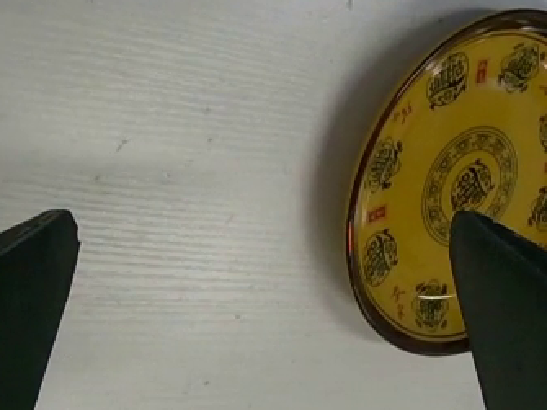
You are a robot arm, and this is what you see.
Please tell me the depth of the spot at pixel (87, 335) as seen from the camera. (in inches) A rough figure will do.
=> roughly 9 in
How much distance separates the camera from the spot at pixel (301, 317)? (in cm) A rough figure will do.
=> roughly 26 cm
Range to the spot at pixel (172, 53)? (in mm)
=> roughly 195 mm
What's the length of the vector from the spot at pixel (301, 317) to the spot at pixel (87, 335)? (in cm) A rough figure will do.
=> roughly 8 cm
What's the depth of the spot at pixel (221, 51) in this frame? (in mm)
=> roughly 202 mm
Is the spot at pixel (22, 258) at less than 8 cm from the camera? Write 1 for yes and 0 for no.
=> 0
